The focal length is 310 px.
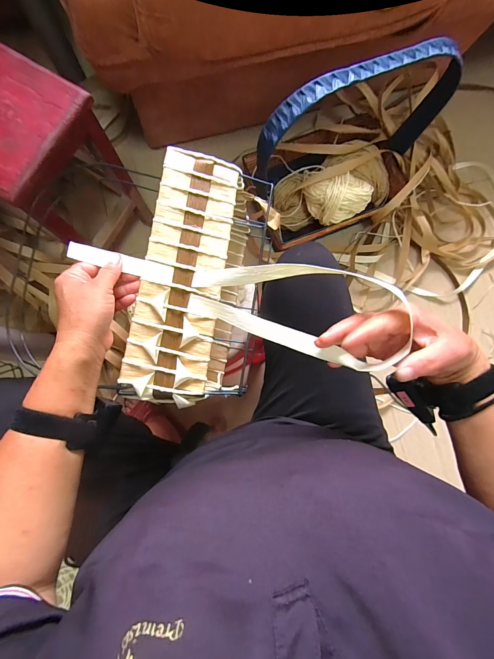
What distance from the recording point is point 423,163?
856 mm

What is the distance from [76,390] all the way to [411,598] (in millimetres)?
315

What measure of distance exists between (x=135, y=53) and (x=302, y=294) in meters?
0.53

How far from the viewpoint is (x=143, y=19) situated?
50.9cm

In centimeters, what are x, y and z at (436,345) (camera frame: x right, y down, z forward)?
(17.6, 1.5, 28.4)

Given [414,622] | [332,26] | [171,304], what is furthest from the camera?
[332,26]

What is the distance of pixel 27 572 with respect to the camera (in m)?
0.26

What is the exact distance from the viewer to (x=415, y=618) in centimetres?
16.3

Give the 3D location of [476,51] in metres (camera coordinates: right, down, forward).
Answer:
(0.807, -0.978, 1.079)

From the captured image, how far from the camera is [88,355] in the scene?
12.71 inches

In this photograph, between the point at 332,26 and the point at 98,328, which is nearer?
the point at 98,328

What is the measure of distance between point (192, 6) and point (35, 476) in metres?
0.69

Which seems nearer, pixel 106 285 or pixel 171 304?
pixel 106 285

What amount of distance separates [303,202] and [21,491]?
0.85 metres

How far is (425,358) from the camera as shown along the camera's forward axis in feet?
0.91

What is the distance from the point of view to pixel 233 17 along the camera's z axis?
1.694ft

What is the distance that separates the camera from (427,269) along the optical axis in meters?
0.96

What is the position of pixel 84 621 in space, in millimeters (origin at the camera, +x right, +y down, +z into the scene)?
(-108, 194, 204)

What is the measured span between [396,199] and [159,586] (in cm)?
93.8

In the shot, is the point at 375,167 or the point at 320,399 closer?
the point at 320,399

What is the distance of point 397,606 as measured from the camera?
166mm

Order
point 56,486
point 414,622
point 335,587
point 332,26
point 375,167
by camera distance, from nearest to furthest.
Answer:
point 414,622
point 335,587
point 56,486
point 332,26
point 375,167

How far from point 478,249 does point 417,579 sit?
1.09m
